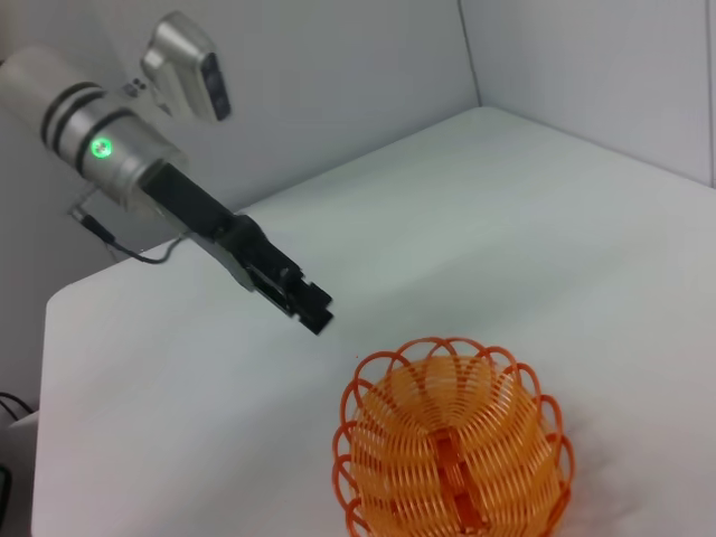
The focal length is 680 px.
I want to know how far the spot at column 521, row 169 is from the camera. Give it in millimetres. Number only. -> 749
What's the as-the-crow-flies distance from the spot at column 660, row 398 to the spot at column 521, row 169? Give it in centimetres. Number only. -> 37.3
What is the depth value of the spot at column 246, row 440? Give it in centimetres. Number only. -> 51.3
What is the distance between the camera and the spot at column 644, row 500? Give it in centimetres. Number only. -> 37.5
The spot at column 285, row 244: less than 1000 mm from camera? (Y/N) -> Y
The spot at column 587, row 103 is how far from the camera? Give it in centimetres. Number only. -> 71.9
